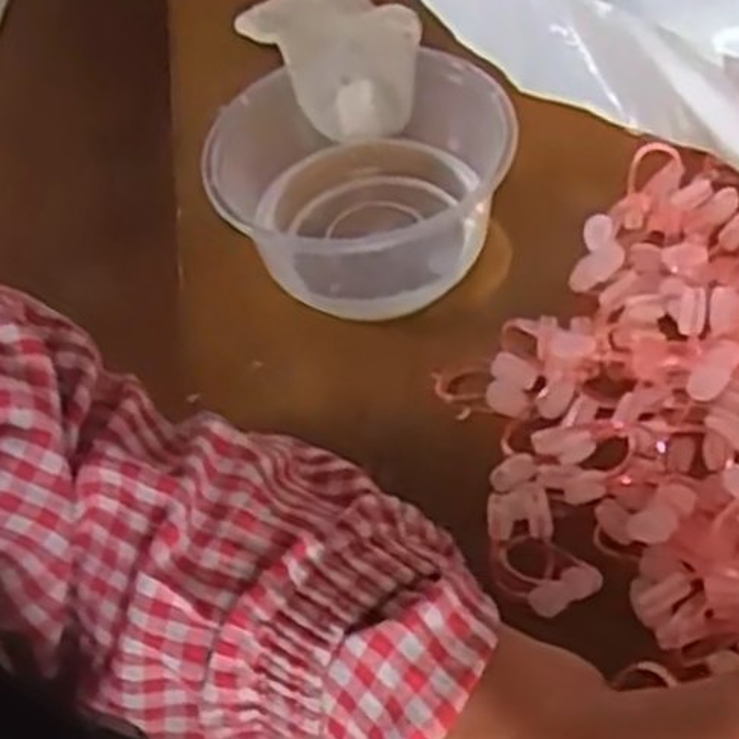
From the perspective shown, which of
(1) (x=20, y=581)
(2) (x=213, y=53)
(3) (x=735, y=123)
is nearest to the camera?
(1) (x=20, y=581)

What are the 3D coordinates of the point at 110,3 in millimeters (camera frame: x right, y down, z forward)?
(-249, -350, 1093)

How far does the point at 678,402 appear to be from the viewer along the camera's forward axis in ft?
1.24

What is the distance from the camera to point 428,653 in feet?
0.90

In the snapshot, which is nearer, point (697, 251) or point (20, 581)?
point (20, 581)

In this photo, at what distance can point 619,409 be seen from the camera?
39.0 centimetres

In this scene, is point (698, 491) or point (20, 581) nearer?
point (20, 581)

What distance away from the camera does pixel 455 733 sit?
268 millimetres

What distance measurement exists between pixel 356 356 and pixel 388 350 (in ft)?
0.04

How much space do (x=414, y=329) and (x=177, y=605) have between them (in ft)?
0.59

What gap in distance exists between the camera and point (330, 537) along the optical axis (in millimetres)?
312

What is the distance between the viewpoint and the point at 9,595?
314 mm

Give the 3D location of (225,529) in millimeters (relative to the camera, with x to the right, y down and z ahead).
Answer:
(-42, 47, 317)

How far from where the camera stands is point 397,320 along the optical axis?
1.476ft

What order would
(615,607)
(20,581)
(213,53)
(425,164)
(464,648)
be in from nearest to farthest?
(464,648) → (20,581) → (615,607) → (425,164) → (213,53)

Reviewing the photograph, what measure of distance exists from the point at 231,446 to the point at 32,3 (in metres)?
0.89

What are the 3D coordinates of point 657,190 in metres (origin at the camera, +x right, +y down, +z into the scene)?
(0.121, -0.074, 0.461)

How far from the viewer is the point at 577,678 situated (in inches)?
11.07

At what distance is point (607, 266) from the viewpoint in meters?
0.42

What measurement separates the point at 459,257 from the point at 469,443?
3.03 inches

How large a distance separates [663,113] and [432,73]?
94mm

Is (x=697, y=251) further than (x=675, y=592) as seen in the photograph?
Yes

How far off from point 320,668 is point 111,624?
7.6 cm
